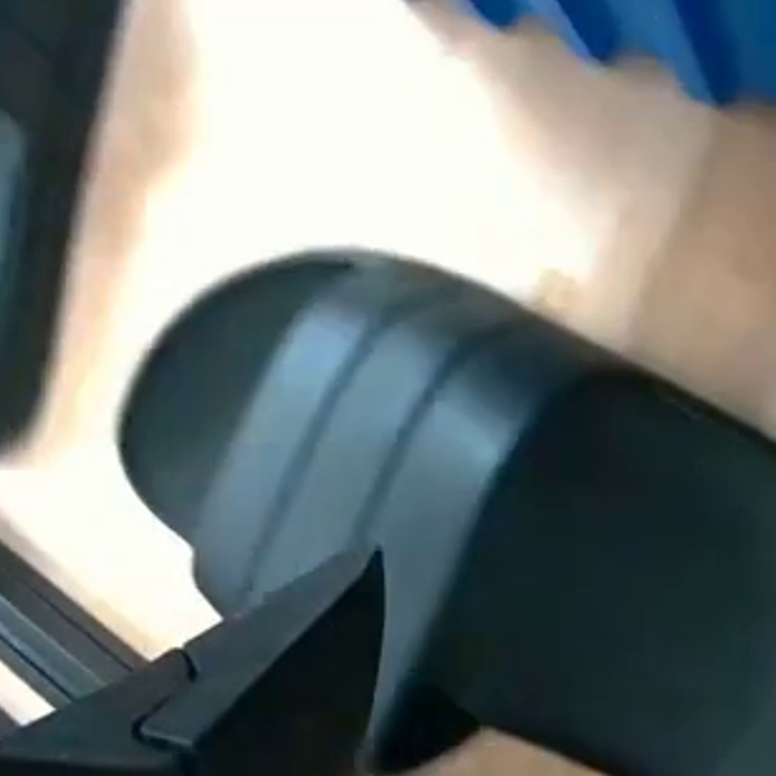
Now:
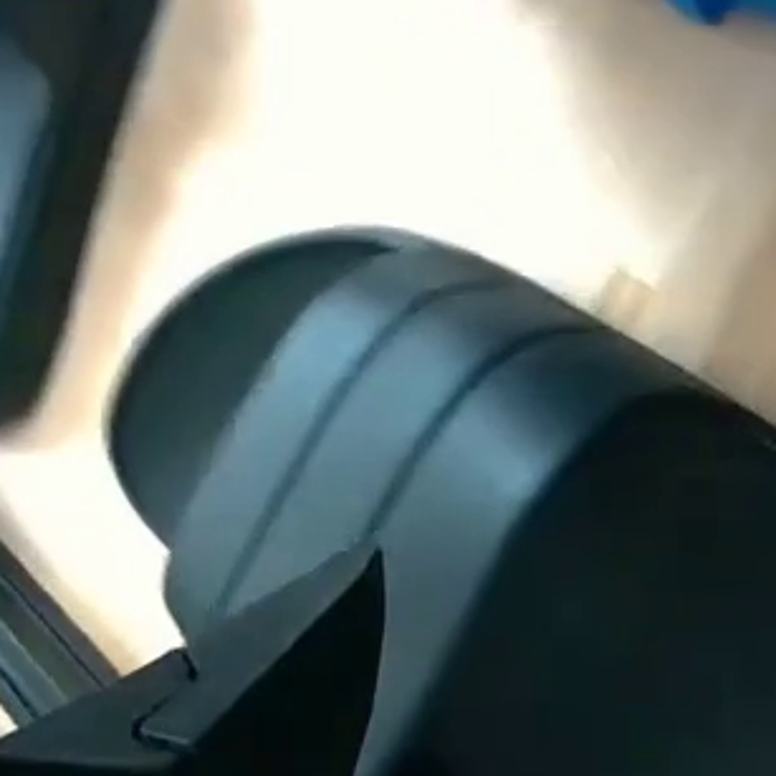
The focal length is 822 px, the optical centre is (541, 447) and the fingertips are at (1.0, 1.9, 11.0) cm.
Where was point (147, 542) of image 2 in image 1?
[167, 539]
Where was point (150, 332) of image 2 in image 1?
[151, 352]
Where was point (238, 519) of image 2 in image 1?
[254, 506]
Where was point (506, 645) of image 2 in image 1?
[489, 583]
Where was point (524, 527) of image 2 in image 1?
[497, 489]
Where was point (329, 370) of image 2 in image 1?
[320, 374]
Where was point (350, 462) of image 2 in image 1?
[348, 449]
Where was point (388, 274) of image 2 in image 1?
[358, 289]
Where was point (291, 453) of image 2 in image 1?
[295, 446]
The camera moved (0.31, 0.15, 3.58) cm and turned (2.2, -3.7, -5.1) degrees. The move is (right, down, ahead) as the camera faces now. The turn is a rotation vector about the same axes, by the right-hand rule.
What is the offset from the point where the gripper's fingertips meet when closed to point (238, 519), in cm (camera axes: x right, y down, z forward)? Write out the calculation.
In image 1: (254, 506)
Lens distortion: small
Without the rotation = (254, 506) rotated by (-2.2, 3.7, 5.1) degrees = (306, 513)
Parallax in x = 306 - 238 = 68 px
Pixels from centre = 306 - 541 = -235 px
Depth = (focal length · move right - pixels from centre · move ahead) / parallax = (822 · 0.31 - (-235) · 3.58) / 68 = (254.82 - (-841.3)) / 68 = 1096.12 / 68 = 16.1 cm
Right of the camera = (x - centre x) · depth / focal length = (238 - 541) · 16.1 / 822 = -5.9 cm
Down from the camera = (y - centre y) · depth / focal length = (519 - 447) · 16.1 / 822 = 1.4 cm
From the fingertips = (right, down, depth) - fingertips = (-5.9, 1.4, 16.1) - (1.0, 1.9, 11.0) = (-6.9, -0.5, 5.1) cm
Would the fingertips close on that exact spot? no
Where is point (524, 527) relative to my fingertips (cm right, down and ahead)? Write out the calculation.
In image 1: (497, 489)
Lens distortion: small
Without the rotation = (497, 489) rotated by (-2.2, 3.7, 5.1) degrees = (545, 519)
Parallax in x = 545 - 524 = 21 px
Pixels from centre = 545 - 541 = 4 px
Depth = (focal length · move right - pixels from centre · move ahead) / parallax = (822 · 0.31 - 4 · 3.58) / 21 = (254.82 - 14.32) / 21 = 240.5 / 21 = 11.5 cm
Right of the camera = (x - centre x) · depth / focal length = (524 - 541) · 11.5 / 822 = -0.2 cm
Down from the camera = (y - centre y) · depth / focal length = (527 - 447) · 11.5 / 822 = 1.1 cm
From the fingertips = (right, down, depth) - fingertips = (-0.2, 1.1, 11.5) - (1.0, 1.9, 11.0) = (-1.2, -0.8, 0.5) cm
Would the fingertips close on that exact spot? maybe
